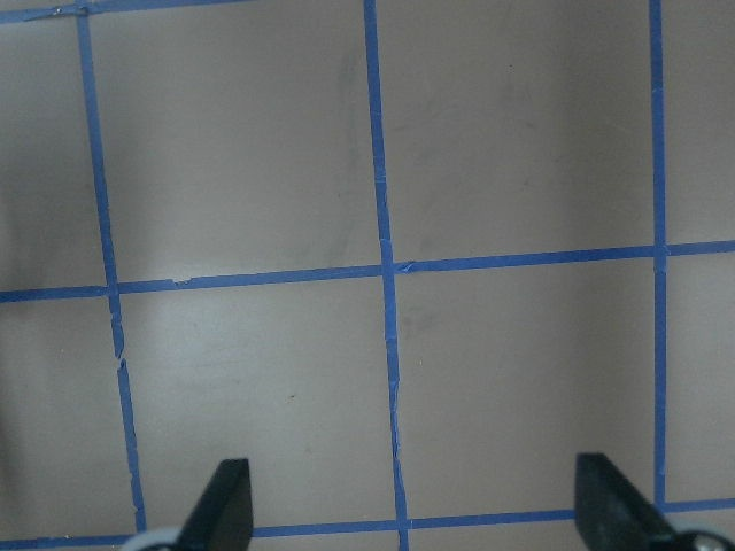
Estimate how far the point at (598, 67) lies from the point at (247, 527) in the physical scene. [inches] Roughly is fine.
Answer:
18in
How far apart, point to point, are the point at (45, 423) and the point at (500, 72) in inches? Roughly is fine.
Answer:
20in
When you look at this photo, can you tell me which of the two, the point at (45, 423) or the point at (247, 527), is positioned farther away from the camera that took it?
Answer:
the point at (45, 423)
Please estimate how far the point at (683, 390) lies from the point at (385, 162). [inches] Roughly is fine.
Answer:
13in
